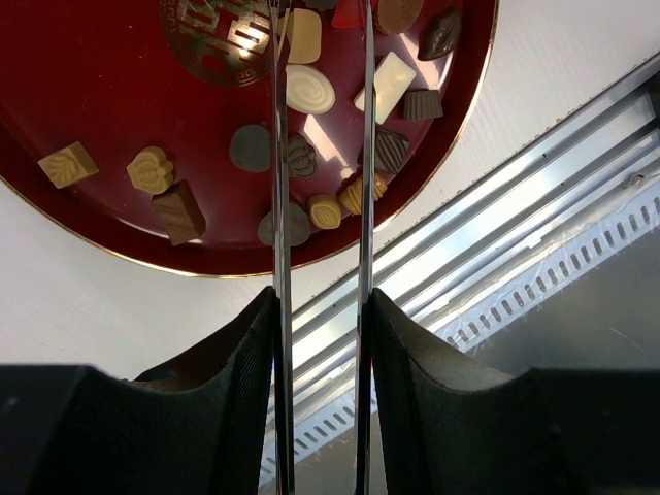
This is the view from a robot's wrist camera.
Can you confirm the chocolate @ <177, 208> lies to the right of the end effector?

Nope.

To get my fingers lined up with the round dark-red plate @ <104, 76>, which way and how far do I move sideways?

Probably 12.4 cm left.

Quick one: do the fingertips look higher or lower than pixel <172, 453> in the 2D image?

The fingertips are higher in the 2D image.

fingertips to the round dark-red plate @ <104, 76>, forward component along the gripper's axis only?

14.0 cm or so.

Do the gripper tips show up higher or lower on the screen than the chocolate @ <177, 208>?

In the image, the gripper tips appear lower than the chocolate @ <177, 208>.

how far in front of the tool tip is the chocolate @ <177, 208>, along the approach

Still 9.8 cm.

